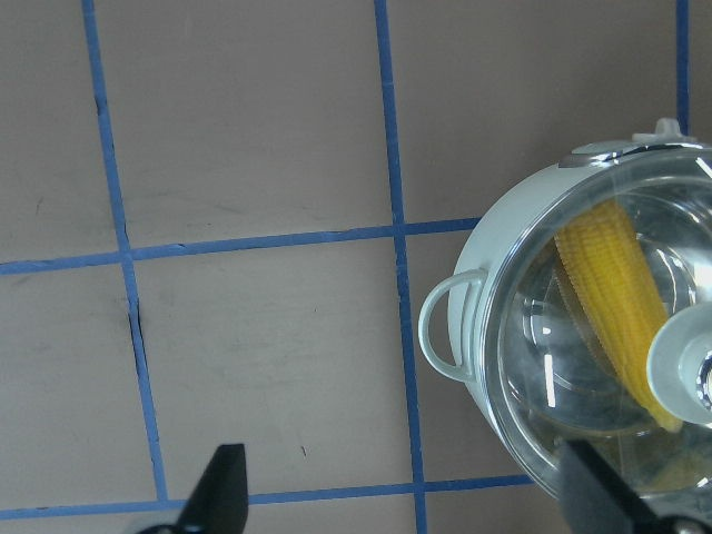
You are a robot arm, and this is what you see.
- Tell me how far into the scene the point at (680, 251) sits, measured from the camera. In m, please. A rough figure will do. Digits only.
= 0.40
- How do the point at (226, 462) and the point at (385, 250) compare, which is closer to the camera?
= point at (226, 462)
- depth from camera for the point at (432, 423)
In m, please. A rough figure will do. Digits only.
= 0.47
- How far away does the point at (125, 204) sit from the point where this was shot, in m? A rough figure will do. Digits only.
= 0.44
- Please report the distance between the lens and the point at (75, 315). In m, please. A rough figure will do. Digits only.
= 0.46
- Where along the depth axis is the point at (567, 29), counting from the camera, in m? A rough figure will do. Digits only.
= 0.42
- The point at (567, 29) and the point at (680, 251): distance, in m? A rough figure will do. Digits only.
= 0.20
